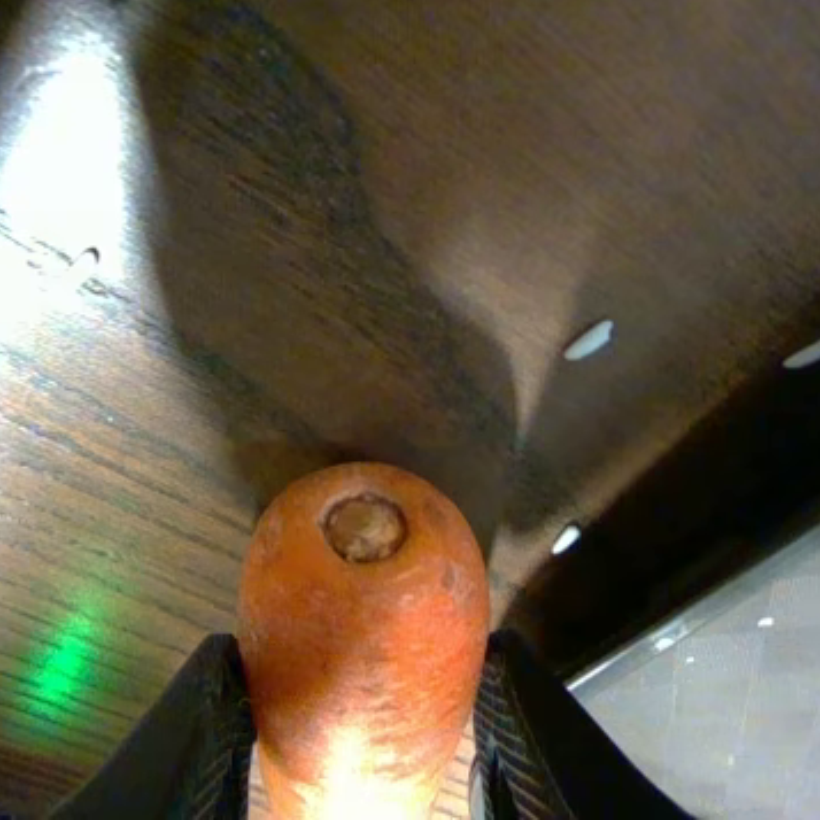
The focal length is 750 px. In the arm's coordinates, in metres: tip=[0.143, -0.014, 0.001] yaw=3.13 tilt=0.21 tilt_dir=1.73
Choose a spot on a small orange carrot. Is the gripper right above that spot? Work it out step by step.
Small orange carrot: pixel (361, 602)
Where the gripper would land: (358, 671)
Gap right in the picture ≈ 0.001 m
Gap up in the picture ≈ 0.023 m
Picture right, in the arm's axes = (cos(yaw), sin(yaw)) = (cos(3.13), sin(3.13)) = (-1.000, 0.012)
Picture up, in the arm's axes = (-sin(yaw), cos(yaw)) = (-0.012, -1.000)
Move = gap right * picture right + gap up * picture up = 0.001 * (-1.000, 0.012) + 0.023 * (-0.012, -1.000) = (-0.001, -0.023) m
Goal = tip + move = (0.143, -0.014) + (-0.001, -0.023) = (0.142, -0.037) m
Length of the move = sqrt((-0.001)^2 + (-0.023)^2) = 0.023 m
Lined up (within 0.02 m)? 0.023 >= 0.02, so no
